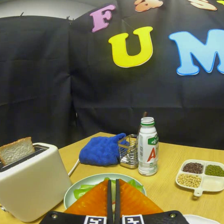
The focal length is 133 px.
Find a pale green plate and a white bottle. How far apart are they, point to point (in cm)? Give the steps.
Pale green plate: at (70, 195), depth: about 29.4 cm
White bottle: at (148, 147), depth: about 36.7 cm
Gap in the image plane: about 25.6 cm
Depth gap = 36.7 - 29.4 = 7.3 cm
Straight-line distance = sqrt(gap in the image plane^2 + depth gap^2) = sqrt(25.6^2 + 7.3^2) = 26.6 cm
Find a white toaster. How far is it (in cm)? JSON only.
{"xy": [25, 181], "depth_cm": 20.2}
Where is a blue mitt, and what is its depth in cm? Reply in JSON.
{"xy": [100, 149], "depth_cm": 50.4}
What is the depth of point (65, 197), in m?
0.279
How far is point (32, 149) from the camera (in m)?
0.293
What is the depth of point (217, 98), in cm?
47.2
